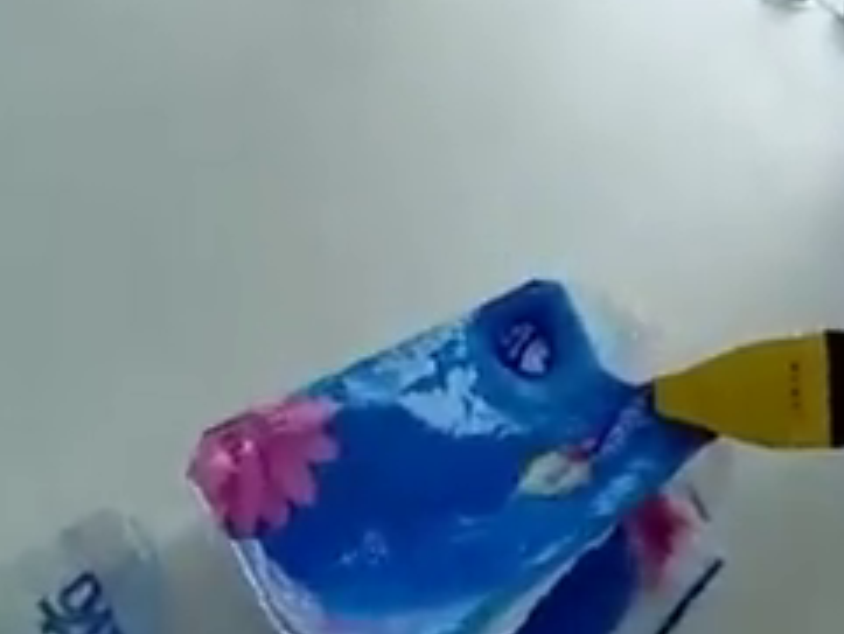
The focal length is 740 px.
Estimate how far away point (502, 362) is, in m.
0.18
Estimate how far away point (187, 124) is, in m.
0.24
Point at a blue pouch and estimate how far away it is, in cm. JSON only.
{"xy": [404, 506], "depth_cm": 15.1}
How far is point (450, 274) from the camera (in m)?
0.24
